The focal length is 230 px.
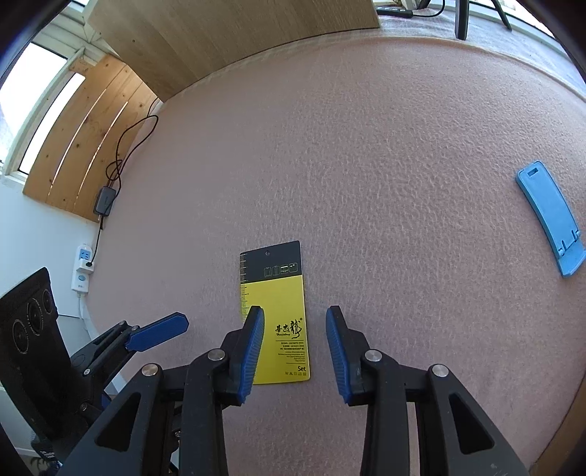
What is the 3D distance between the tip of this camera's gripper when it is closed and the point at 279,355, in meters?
0.03

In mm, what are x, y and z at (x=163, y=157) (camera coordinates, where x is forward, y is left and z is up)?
(299, 213, 157)

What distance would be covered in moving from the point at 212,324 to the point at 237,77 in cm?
35.1

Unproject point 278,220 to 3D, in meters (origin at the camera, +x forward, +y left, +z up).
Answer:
(0.163, 0.012, 0.024)

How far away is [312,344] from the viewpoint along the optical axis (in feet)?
0.43

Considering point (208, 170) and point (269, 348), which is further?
point (208, 170)

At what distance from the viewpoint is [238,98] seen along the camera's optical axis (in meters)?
0.24

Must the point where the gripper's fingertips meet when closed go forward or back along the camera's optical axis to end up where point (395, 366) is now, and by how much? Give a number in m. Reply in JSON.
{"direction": "back", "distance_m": 0.059}

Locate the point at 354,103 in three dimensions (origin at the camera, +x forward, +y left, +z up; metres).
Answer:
(0.157, -0.051, 0.129)

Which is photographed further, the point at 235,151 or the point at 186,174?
the point at 186,174

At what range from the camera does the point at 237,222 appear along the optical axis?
18.2 cm

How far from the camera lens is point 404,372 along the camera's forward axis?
7.2cm

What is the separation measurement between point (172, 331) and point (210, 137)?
0.734ft

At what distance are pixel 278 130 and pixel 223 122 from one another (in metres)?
0.10

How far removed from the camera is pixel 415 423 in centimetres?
9.0

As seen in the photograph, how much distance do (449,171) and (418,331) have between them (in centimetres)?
10.2

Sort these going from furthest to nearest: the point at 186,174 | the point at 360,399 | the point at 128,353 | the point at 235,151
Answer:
the point at 186,174, the point at 235,151, the point at 128,353, the point at 360,399

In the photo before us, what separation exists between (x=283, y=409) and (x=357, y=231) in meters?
0.13

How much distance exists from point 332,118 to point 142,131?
1.828ft

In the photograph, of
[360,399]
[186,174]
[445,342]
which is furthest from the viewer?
[186,174]

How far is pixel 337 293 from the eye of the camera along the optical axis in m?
0.13

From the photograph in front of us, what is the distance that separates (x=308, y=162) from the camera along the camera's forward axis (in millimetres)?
164

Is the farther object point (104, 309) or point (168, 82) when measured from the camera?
point (168, 82)

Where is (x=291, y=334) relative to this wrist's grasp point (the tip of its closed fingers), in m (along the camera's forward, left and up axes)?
(0.009, 0.003, -0.015)

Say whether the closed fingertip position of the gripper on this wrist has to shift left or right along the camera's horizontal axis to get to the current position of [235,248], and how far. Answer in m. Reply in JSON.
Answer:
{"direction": "left", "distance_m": 0.048}

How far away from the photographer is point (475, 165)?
105 millimetres

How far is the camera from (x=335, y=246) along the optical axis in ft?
0.46
